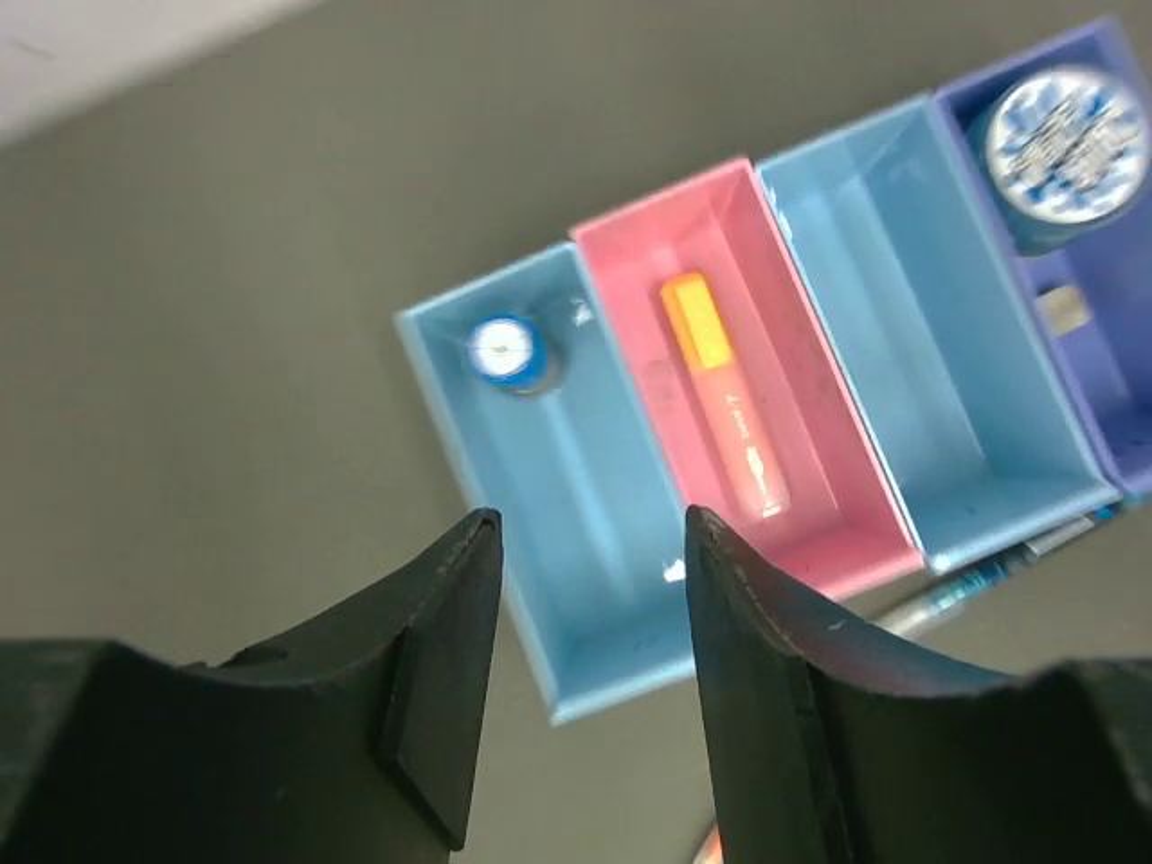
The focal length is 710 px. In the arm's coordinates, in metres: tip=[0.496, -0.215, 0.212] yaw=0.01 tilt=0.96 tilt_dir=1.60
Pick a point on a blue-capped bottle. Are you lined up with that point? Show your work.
Blue-capped bottle: pixel (513, 359)
Going straight down, the gripper lands at: (608, 509)
Gap right in the picture: about -0.035 m
Gap up in the picture: about 0.060 m
Picture right, in the arm's axes = (cos(yaw), sin(yaw)) = (cos(0.01), sin(0.01)) = (1.000, 0.010)
Picture up, in the arm's axes = (-sin(yaw), cos(yaw)) = (-0.010, 1.000)
Move = gap right * picture right + gap up * picture up = -0.035 * (1.000, 0.010) + 0.060 * (-0.010, 1.000) = (-0.036, 0.060) m
Target = tip + move = (0.496, -0.215) + (-0.036, 0.060) = (0.460, -0.155) m
Length of the move = sqrt((-0.036)^2 + 0.060^2) = 0.070 m
Lined up (within 0.02 m)? 0.070 >= 0.02, so no
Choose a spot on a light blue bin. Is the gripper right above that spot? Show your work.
Light blue bin: pixel (969, 418)
Going straight down, the gripper lands at: (608, 509)
Gap right in the picture: about 0.169 m
Gap up in the picture: about 0.042 m
Picture right, in the arm's axes = (cos(yaw), sin(yaw)) = (cos(0.01), sin(0.01)) = (1.000, 0.010)
Picture up, in the arm's axes = (-sin(yaw), cos(yaw)) = (-0.010, 1.000)
Move = gap right * picture right + gap up * picture up = 0.169 * (1.000, 0.010) + 0.042 * (-0.010, 1.000) = (0.169, 0.044) m
Target = tip + move = (0.496, -0.215) + (0.169, 0.044) = (0.665, -0.171) m
Length of the move = sqrt(0.169^2 + 0.044^2) = 0.175 m
Lined up (within 0.02 m)? 0.175 >= 0.02, so no
